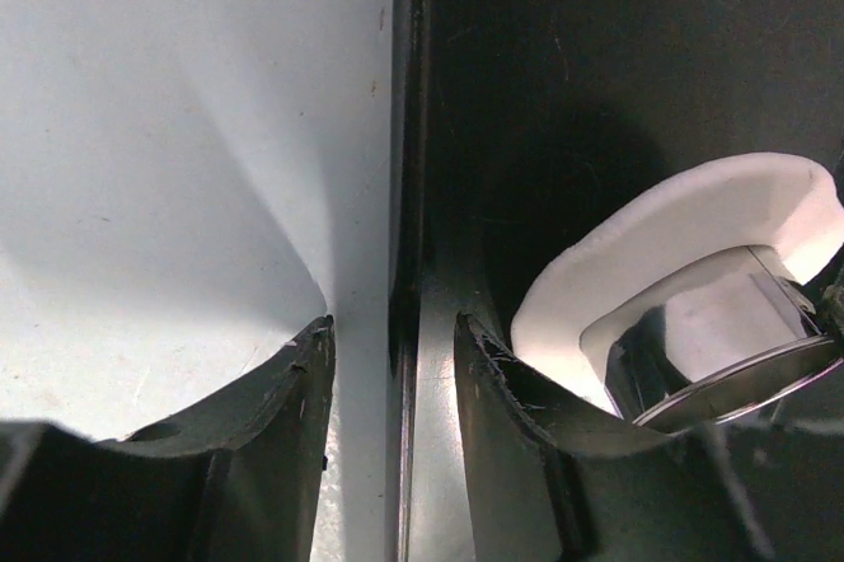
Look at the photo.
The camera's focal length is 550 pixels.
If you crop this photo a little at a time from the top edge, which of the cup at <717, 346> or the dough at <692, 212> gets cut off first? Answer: The dough
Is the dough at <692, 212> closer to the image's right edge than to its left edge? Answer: Yes
